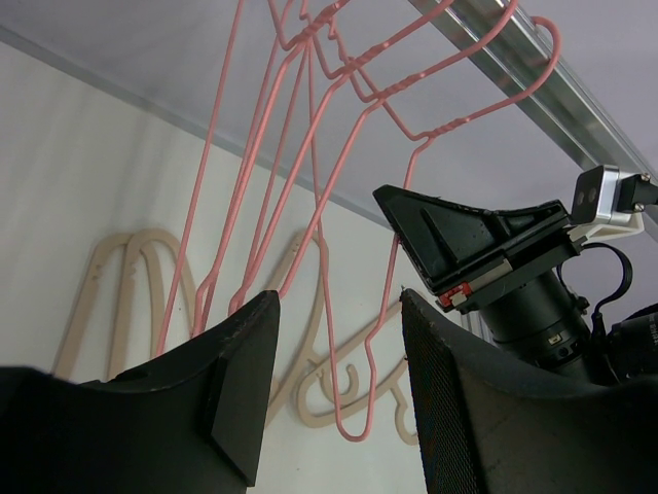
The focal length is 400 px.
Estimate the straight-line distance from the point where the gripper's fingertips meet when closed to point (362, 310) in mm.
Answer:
622

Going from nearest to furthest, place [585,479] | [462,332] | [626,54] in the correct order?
[585,479]
[462,332]
[626,54]

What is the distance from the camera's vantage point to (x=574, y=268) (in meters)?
0.94

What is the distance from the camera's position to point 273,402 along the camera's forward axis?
1.866ft

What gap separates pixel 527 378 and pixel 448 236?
0.21 meters

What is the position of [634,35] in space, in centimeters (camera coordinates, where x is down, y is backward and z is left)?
(-28.3, -53.2, -40.2)

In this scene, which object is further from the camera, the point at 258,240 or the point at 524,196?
the point at 524,196

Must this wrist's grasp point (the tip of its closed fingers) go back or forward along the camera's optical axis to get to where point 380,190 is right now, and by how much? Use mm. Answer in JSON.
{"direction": "forward", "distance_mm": 136}

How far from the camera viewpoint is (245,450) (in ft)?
0.33

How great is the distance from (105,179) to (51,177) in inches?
2.40

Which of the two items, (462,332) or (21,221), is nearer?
(462,332)

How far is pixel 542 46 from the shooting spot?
0.22m

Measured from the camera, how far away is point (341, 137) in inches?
27.90

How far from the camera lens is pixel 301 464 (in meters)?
0.57

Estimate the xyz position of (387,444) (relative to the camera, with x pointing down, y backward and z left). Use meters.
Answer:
(0.333, -0.677, -0.089)

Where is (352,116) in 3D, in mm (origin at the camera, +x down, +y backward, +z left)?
(-217, -667, -30)

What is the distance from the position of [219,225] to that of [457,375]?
1.946 feet

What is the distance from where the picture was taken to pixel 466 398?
0.07 m

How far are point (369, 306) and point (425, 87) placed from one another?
15.73 inches

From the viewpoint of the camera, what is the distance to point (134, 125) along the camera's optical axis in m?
0.60

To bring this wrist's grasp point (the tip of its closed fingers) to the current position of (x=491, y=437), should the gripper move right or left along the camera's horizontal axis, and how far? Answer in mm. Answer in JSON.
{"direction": "right", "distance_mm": 23}

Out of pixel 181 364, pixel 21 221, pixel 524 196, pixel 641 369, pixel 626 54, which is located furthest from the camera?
pixel 524 196

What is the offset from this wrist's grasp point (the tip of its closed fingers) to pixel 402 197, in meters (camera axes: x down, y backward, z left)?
(-0.055, -0.133, -0.047)

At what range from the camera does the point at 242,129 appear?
696mm

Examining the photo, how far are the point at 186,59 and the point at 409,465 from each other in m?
0.74

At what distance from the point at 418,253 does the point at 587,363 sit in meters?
0.12

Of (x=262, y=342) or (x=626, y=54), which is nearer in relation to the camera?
(x=262, y=342)
